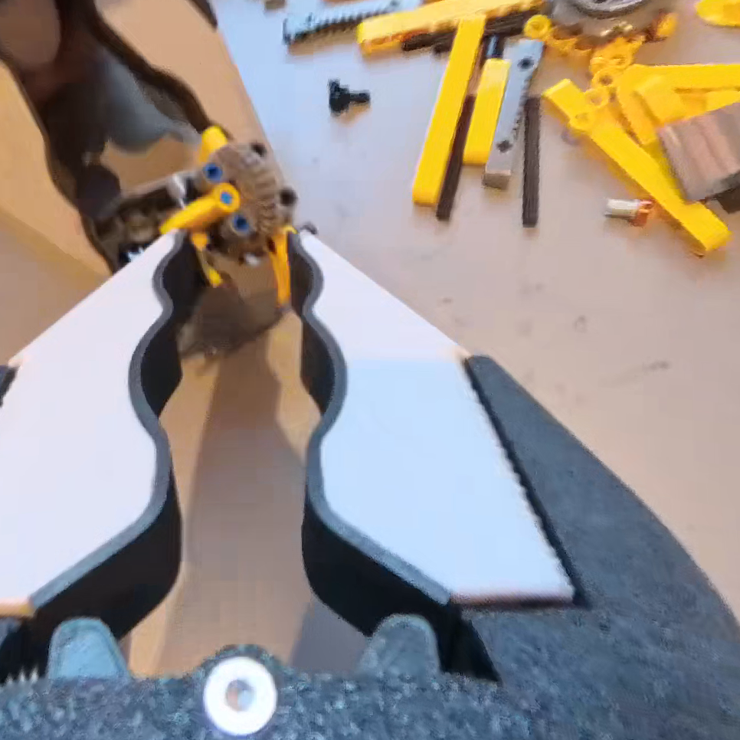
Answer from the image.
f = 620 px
What's the distance to the point at (37,616) from the camera position? Answer in a sentence.
The depth is 60 mm.

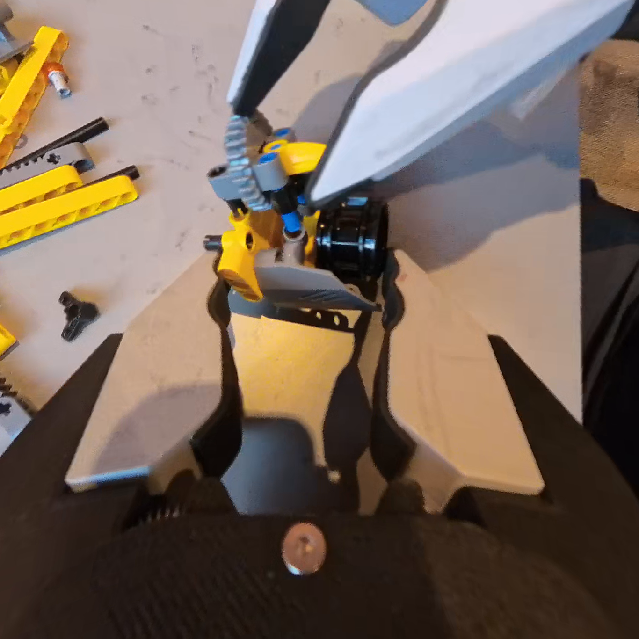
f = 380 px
What's the distance to the point at (73,489) from the camera position? Answer in a sentence.
The depth is 62 mm.

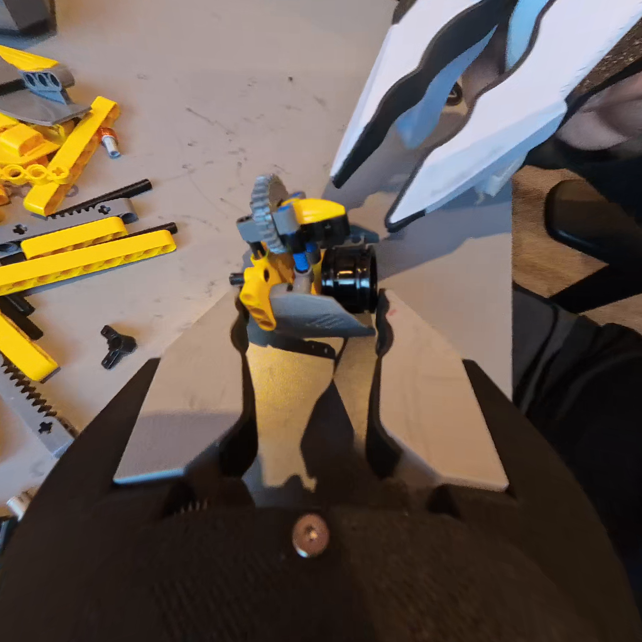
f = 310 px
What's the distance to the point at (4,33) from the camera position? Answer in a sentence.
The depth is 156 mm.

